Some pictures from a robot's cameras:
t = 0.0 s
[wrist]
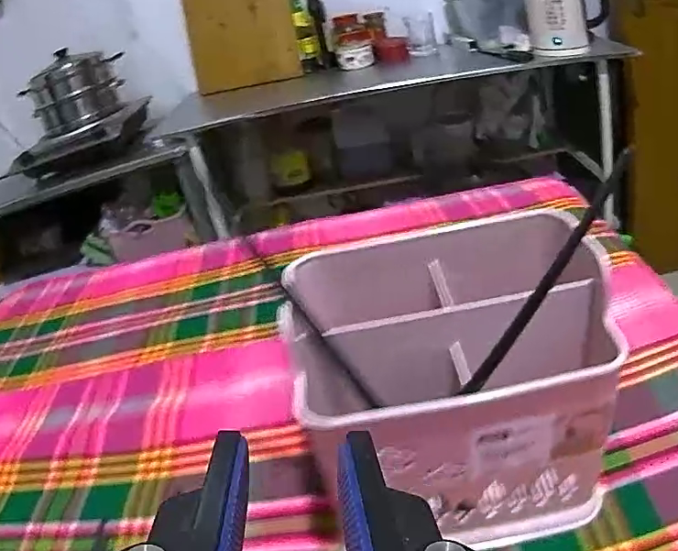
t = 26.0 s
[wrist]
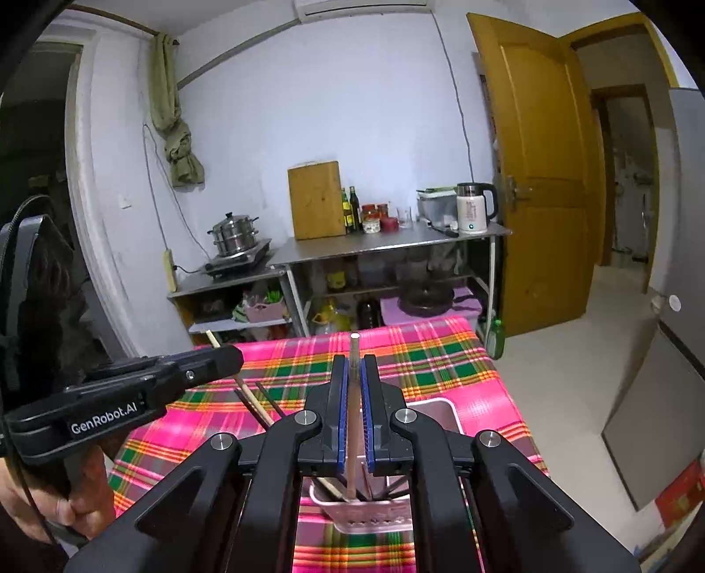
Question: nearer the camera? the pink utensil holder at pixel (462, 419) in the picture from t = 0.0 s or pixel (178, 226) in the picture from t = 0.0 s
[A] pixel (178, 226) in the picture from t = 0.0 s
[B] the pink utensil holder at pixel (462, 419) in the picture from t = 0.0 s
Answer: [B] the pink utensil holder at pixel (462, 419) in the picture from t = 0.0 s

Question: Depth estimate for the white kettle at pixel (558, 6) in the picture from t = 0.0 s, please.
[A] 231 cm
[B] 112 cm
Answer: [B] 112 cm

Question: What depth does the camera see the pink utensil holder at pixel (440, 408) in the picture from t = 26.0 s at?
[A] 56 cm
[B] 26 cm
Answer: [B] 26 cm

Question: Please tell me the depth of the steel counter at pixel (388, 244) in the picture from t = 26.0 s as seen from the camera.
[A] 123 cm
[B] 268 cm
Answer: [A] 123 cm

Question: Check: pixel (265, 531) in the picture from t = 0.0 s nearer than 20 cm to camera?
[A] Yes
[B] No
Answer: [B] No

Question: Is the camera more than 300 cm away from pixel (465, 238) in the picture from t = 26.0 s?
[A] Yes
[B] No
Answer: [B] No

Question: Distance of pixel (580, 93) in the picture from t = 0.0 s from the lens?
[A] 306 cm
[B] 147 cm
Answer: [B] 147 cm

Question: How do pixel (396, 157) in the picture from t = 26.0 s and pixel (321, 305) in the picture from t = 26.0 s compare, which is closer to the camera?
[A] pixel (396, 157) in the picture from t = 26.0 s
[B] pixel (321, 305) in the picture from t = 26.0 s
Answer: [A] pixel (396, 157) in the picture from t = 26.0 s

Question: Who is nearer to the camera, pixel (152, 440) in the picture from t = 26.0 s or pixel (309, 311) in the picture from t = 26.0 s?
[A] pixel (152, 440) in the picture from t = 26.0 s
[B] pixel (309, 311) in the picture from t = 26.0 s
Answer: [A] pixel (152, 440) in the picture from t = 26.0 s

